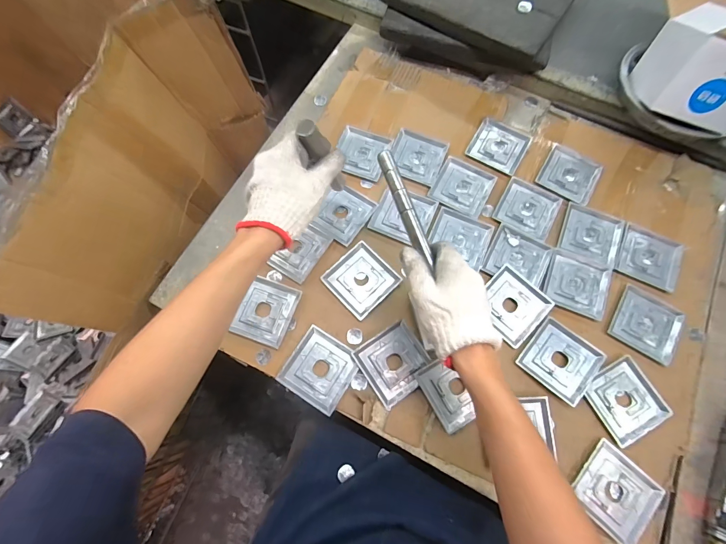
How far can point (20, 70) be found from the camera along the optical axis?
3.157 ft

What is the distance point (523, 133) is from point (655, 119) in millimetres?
195

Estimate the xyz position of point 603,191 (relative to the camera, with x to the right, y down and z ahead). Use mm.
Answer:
(408, -136, 584)

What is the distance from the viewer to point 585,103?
62.7 centimetres

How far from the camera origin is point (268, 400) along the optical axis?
44.48 inches

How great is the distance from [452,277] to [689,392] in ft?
1.34

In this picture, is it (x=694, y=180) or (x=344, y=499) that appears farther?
(x=694, y=180)

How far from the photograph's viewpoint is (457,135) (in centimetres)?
61.2

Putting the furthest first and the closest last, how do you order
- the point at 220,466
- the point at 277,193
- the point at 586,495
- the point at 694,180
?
1. the point at 220,466
2. the point at 694,180
3. the point at 586,495
4. the point at 277,193

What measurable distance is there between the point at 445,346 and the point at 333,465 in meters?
0.28

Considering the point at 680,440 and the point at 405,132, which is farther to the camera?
the point at 405,132

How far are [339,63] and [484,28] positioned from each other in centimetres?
26.6

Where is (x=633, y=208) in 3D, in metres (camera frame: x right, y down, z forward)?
(0.454, -0.106, 0.578)

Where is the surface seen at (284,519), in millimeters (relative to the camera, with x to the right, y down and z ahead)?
(-100, 319, 441)

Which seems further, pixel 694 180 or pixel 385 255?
pixel 694 180

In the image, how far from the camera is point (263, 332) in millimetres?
498

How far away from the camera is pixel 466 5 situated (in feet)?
1.99

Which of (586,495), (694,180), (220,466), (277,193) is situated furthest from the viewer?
(220,466)

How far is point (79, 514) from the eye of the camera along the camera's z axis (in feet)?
0.74

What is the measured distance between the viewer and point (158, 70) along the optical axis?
58.0cm

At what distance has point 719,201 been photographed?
592 millimetres

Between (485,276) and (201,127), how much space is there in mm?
621

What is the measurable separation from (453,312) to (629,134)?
550 millimetres
